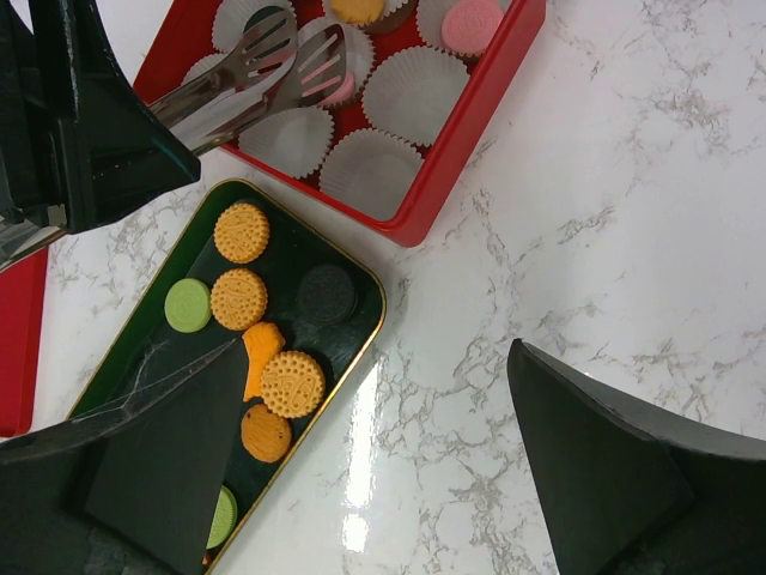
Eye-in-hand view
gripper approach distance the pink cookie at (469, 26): 27.5 cm.
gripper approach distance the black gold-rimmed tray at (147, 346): 14.1 cm.
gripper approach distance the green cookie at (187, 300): 16.0 cm.
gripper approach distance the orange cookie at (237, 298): 14.9 cm.
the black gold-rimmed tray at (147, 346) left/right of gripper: Left.
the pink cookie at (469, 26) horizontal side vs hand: Right.
